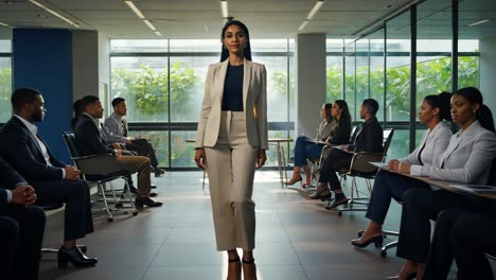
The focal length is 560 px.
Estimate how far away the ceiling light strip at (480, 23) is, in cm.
643.8
